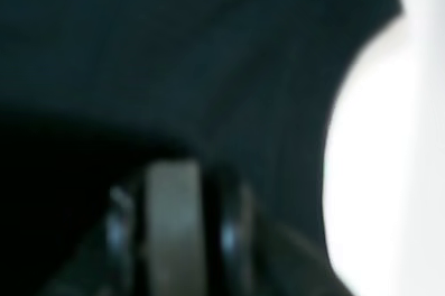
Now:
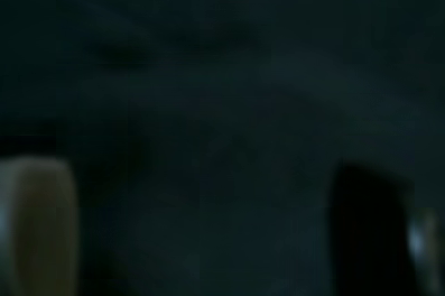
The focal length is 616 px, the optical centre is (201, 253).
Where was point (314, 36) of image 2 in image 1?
out of view
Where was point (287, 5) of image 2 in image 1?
out of view
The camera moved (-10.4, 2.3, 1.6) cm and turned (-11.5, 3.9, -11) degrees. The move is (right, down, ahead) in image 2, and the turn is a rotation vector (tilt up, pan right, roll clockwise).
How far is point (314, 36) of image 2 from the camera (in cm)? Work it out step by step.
In image 1: out of view, so can't triangulate
Depth ≈ 16.4 cm
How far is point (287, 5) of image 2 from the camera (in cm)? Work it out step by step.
In image 1: out of view, so can't triangulate
Depth ≈ 16.1 cm
